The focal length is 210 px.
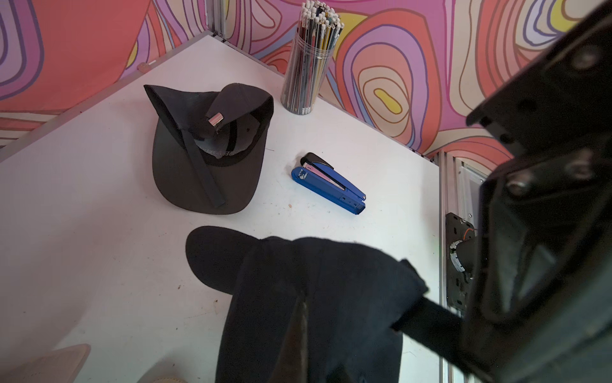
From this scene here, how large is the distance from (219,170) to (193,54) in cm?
33.9

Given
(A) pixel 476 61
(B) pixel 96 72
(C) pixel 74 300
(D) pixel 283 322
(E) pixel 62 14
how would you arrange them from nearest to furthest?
(D) pixel 283 322 → (C) pixel 74 300 → (E) pixel 62 14 → (B) pixel 96 72 → (A) pixel 476 61

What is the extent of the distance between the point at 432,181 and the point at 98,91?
29.49 inches

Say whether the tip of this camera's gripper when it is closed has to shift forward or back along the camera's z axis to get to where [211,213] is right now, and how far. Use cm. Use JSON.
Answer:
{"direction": "forward", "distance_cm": 25.1}

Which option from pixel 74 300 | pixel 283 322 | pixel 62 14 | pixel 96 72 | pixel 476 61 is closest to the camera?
pixel 283 322

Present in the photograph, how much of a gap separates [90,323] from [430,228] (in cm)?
57.4

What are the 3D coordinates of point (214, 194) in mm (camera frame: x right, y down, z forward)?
(-150, 9, 345)

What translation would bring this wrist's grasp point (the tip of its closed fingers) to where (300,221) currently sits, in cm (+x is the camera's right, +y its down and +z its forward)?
(-1.2, 0.6, 29.2)

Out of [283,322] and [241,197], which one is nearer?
[283,322]

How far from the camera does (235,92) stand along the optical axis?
0.345 m

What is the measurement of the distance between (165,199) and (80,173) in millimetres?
121

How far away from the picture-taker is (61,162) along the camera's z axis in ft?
1.042

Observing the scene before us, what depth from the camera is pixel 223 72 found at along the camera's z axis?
0.514 meters

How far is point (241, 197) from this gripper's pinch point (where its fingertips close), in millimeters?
273

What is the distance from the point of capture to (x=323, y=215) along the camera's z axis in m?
0.407

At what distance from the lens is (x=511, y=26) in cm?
40.4

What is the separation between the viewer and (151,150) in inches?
14.54

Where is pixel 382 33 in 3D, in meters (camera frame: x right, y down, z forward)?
(0.171, -0.329, 0.487)

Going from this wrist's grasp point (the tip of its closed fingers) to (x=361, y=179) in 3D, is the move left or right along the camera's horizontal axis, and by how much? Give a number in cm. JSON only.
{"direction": "right", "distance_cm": 12.2}

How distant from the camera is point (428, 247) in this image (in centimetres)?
44.4

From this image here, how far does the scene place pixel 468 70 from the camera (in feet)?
1.564

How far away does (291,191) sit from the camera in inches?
16.22

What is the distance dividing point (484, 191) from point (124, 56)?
1.984 ft

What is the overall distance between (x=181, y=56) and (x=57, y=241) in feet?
1.376

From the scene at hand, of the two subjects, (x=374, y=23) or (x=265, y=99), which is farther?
(x=374, y=23)

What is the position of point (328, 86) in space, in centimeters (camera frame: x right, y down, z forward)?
(6.3, -27.7, 62.5)
